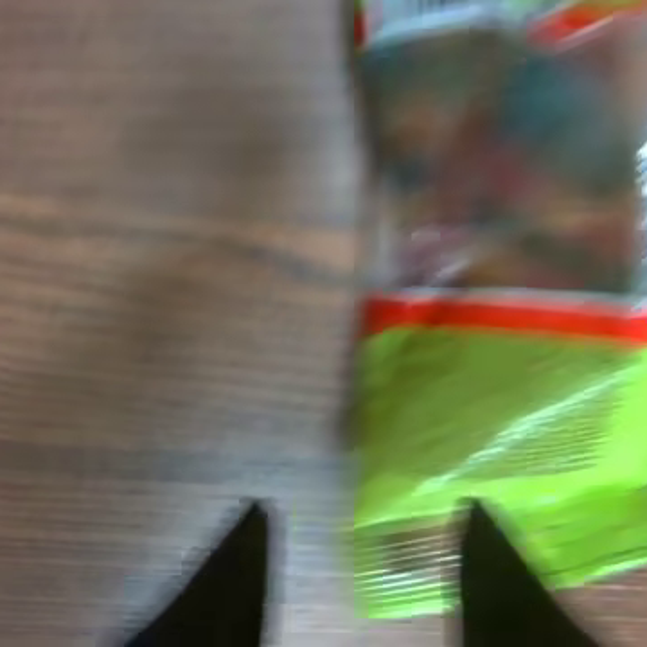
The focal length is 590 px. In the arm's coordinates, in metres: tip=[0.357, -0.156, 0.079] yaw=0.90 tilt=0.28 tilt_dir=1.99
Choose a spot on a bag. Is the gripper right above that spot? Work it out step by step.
Bag: pixel (570, 362)
Where the gripper would land: (316, 376)
Offset right in the picture: about 0.058 m
Offset up in the picture: about 0.015 m
Picture right, in the arm's axes = (cos(yaw), sin(yaw)) = (cos(0.90), sin(0.90)) = (0.622, 0.783)
Picture up, in the arm's axes = (-sin(yaw), cos(yaw)) = (-0.783, 0.622)
Move = offset right * picture right + offset up * picture up = 0.058 * (0.622, 0.783) + 0.015 * (-0.783, 0.622) = (0.024, 0.055) m
New position = tip + move = (0.357, -0.156) + (0.024, 0.055) = (0.381, -0.101) m
Distance to move = sqrt(0.024^2 + 0.055^2) = 0.060 m
Lined up (within 0.02 m)? 0.060 >= 0.02, so no
